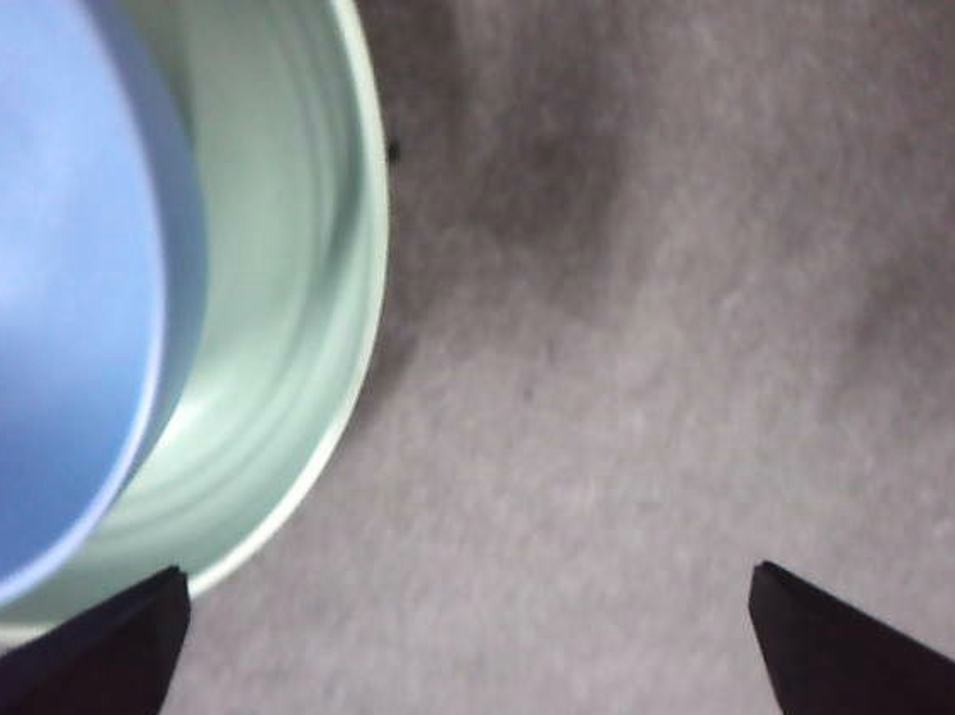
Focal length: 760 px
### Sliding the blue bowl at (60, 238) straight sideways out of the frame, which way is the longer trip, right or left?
right

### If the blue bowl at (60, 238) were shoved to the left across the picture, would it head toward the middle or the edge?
the edge

